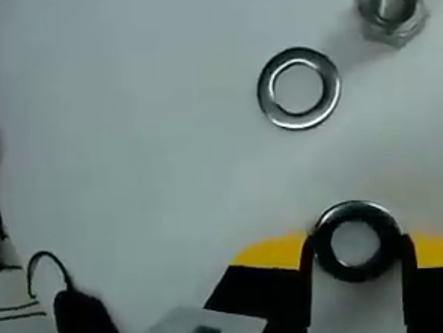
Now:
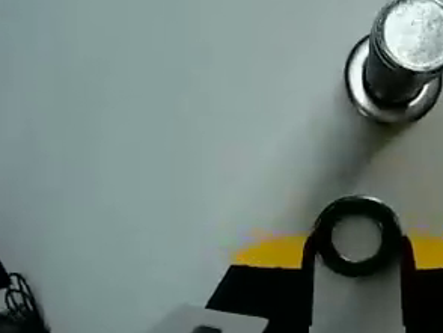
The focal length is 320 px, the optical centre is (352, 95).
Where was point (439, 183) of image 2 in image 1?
[412, 129]
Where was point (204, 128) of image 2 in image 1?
[218, 22]
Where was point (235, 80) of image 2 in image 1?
out of view
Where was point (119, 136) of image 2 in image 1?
[141, 14]
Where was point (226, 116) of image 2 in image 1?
[241, 16]
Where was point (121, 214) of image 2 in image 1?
[112, 83]
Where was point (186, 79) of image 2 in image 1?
out of view
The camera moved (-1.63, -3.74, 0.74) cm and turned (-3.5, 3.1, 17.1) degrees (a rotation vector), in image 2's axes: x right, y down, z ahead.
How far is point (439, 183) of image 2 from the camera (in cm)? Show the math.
In image 1: (412, 129)
Lens distortion: too large to triangulate
Depth: about 12.7 cm
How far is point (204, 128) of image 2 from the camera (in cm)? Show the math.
In image 1: (218, 22)
Lens distortion: too large to triangulate
Depth: about 13.1 cm
